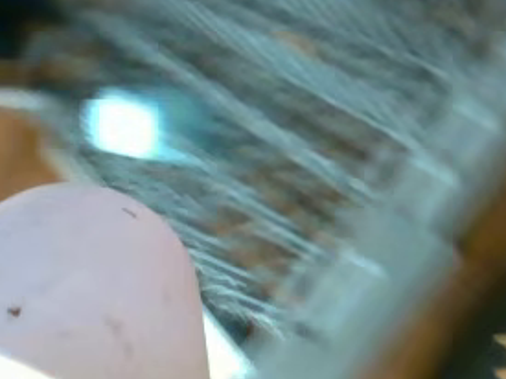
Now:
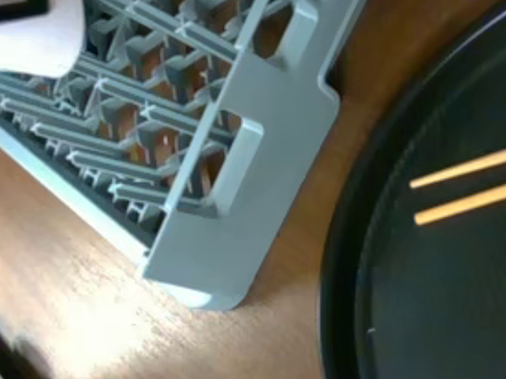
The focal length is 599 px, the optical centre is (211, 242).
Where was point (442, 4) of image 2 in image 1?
out of view
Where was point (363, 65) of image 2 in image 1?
[482, 230]
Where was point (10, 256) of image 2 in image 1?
hidden
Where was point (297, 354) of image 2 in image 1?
out of view
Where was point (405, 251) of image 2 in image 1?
out of view
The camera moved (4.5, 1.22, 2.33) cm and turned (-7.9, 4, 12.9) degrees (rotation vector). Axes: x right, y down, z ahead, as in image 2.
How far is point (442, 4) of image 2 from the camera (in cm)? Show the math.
Match in image 1: out of view, so can't triangulate
Estimated depth ≈ 35.4 cm
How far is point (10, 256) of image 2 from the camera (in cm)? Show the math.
Match in image 1: hidden, so can't triangulate
Estimated depth ≈ 61.5 cm
